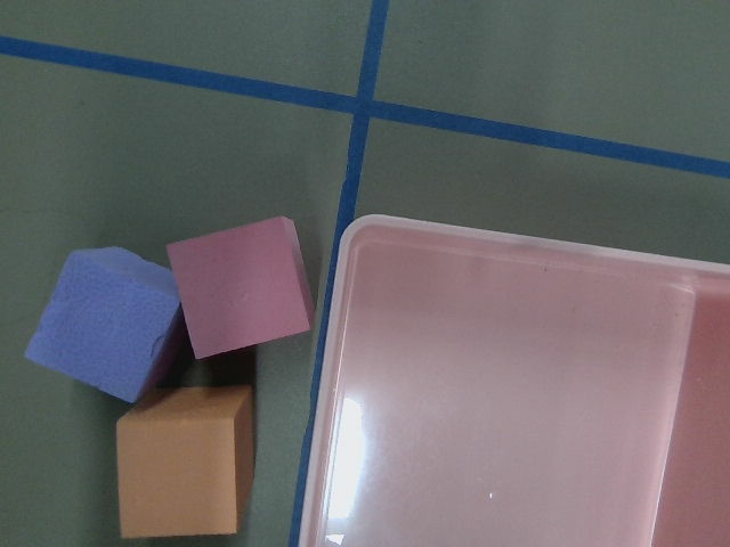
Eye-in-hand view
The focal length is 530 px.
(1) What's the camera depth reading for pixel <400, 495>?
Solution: Approx. 34.2 centimeters
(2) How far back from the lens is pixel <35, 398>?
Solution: Approx. 32.5 centimeters
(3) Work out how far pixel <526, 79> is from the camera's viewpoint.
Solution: Approx. 32.7 centimeters
